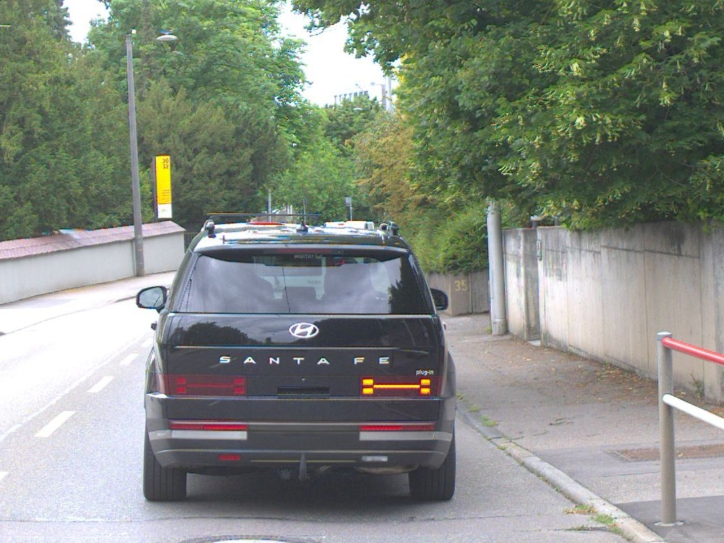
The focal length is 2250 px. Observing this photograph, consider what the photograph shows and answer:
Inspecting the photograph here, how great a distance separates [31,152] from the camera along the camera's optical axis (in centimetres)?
7119

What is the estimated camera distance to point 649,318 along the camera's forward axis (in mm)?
23365

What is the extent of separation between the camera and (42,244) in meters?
69.9

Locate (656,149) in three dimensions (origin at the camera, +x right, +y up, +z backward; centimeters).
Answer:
(242, 99, -1857)

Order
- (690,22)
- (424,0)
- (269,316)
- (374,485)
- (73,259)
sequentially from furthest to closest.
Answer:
(73,259) → (424,0) → (690,22) → (374,485) → (269,316)

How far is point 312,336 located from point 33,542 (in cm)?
190

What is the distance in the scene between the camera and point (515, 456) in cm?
1746

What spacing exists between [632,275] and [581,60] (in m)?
5.95

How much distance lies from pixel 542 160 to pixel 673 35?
3352mm

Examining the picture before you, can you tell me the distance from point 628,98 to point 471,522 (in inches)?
255

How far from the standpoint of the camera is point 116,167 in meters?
76.7

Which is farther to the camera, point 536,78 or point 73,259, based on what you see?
point 73,259

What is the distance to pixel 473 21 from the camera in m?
21.2

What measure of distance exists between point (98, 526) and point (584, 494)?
10.6 feet

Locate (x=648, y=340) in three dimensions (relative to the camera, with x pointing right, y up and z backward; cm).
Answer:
(296, -71, -2340)

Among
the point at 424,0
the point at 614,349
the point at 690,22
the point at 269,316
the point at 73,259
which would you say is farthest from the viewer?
the point at 73,259

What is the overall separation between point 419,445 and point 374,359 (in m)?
0.54

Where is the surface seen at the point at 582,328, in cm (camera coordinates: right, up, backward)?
(277, -71, -2841)

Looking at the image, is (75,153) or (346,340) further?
(75,153)

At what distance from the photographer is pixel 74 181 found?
73.1 m

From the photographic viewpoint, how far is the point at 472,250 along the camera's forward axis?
43.0 metres

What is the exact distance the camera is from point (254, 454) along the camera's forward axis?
12.5m

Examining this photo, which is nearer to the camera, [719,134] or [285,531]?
[285,531]
